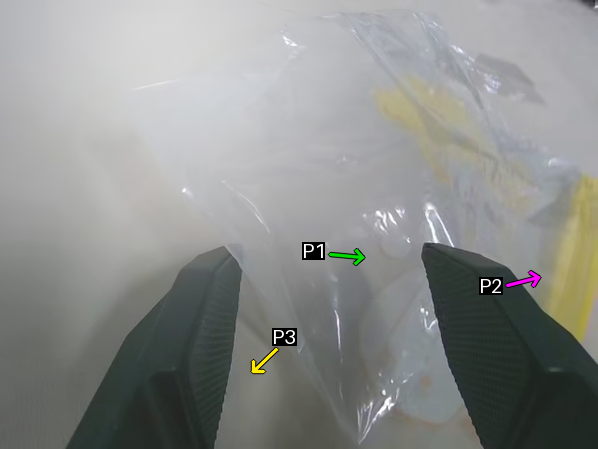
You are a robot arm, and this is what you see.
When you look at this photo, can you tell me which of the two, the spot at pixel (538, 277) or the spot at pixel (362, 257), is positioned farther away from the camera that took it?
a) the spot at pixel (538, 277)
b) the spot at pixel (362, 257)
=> a
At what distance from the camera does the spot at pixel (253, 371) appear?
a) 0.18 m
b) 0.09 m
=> b
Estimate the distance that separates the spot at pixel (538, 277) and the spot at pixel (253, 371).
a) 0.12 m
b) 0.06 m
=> a
